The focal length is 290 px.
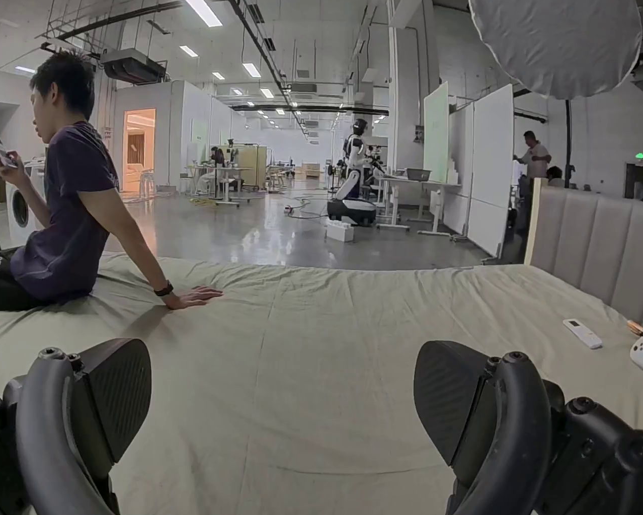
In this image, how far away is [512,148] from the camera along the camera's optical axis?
2.25 meters

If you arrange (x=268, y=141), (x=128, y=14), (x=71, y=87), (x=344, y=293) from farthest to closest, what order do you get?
(x=268, y=141)
(x=128, y=14)
(x=344, y=293)
(x=71, y=87)

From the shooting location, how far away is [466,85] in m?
5.83

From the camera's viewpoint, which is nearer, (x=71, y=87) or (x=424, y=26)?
(x=71, y=87)

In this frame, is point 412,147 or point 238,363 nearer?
point 238,363

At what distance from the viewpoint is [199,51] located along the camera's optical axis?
19.184 ft

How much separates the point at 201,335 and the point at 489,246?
3066 mm

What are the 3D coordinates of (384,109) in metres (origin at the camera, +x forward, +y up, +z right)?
(6.777, 3.814, 1.755)

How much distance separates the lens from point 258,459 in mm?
319

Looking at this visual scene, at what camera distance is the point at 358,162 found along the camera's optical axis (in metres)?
3.90

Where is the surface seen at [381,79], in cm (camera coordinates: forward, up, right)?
(638.9, 453.1, 169.3)

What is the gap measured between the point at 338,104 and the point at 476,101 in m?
4.98

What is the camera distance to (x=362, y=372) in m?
0.52

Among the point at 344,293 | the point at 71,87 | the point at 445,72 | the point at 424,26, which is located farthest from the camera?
the point at 445,72

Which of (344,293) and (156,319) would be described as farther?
(344,293)

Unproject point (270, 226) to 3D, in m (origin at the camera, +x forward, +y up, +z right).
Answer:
(3.938, 0.424, -0.703)

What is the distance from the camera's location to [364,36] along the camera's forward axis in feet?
18.11

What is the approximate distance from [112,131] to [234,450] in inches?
331.31

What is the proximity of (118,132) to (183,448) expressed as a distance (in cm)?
827.4

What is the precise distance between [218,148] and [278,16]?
12.368 feet

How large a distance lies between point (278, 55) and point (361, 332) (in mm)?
8224

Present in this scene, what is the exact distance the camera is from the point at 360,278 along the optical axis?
973 millimetres

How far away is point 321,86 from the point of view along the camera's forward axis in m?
6.98
